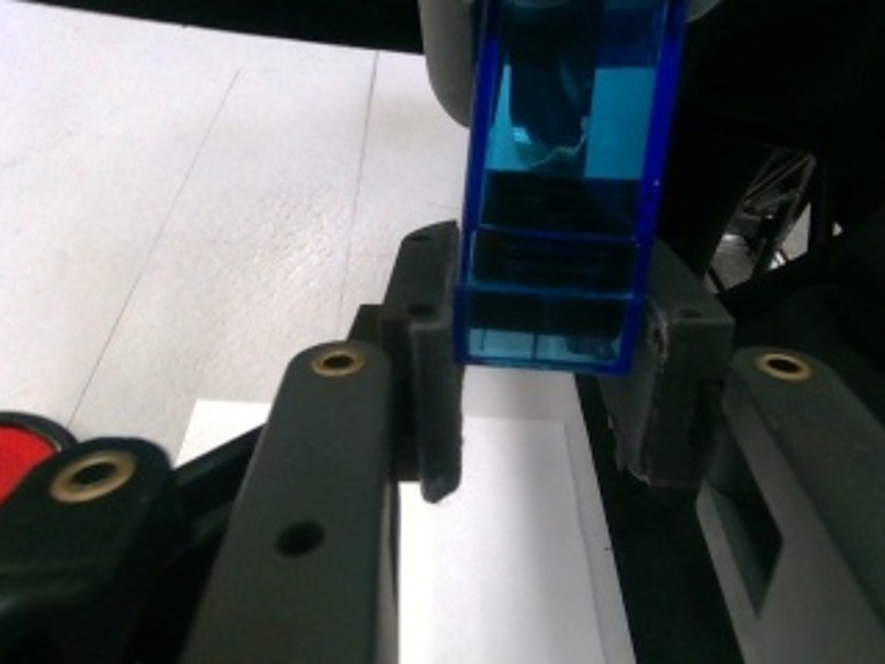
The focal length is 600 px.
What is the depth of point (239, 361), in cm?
25.1
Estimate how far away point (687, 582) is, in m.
0.222
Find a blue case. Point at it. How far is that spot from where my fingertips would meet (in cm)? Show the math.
Where the fingertips would meet: at (513, 306), depth ≈ 10.8 cm
Blue case: at (579, 56), depth ≈ 8.6 cm
Forward = object depth - fingertip depth = 8.6 - 10.8 = -2.2 cm
Right of the fingertips ≈ 0.9 cm
Down from the fingertips ≈ -3.5 cm
Total distance = sqrt(forward^2 + right^2 + down^2) = sqrt((-2.2)^2 + 0.9^2 + (-3.5)^2) = 4.2 cm
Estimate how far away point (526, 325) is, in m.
0.092
